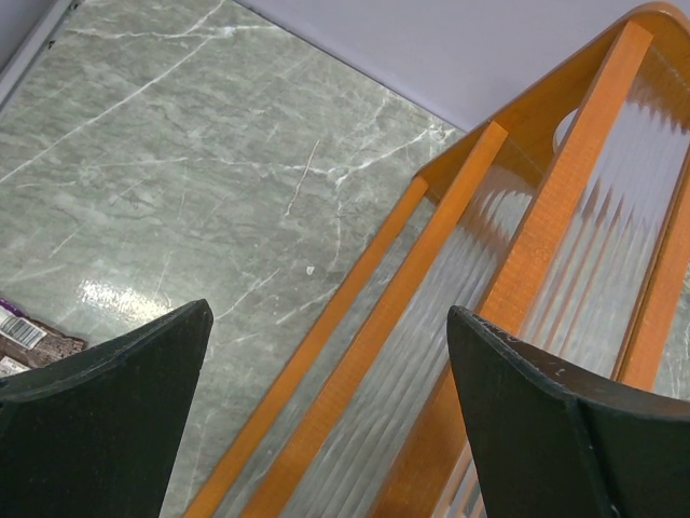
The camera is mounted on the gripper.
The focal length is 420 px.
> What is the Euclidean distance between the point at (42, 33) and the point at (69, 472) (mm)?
approximately 499 mm
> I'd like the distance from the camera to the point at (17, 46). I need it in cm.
approximately 40.5 cm
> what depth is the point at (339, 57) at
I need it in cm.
approximately 54.6 cm
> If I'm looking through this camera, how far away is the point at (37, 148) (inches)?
approximately 15.5 in
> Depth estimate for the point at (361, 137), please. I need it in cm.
approximately 52.8 cm
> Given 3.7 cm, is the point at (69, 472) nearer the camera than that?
no
